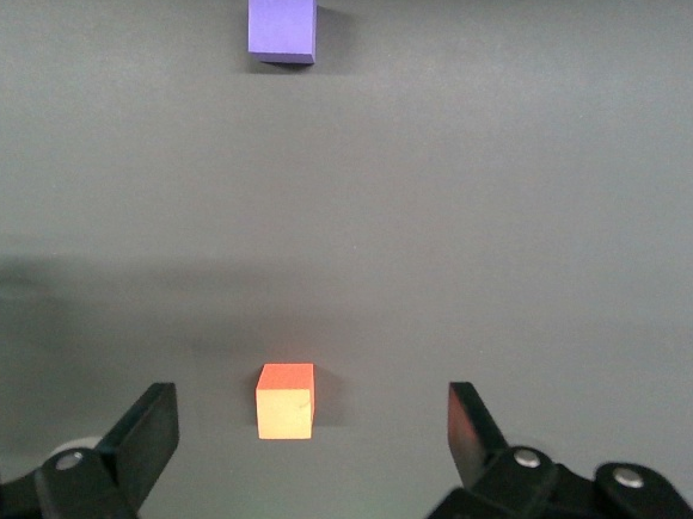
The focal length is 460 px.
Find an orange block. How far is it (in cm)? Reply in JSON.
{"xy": [284, 401], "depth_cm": 51.5}
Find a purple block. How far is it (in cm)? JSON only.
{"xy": [282, 23], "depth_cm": 43.5}
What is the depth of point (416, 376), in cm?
57.0
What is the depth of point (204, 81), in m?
0.505
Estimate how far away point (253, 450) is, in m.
0.594
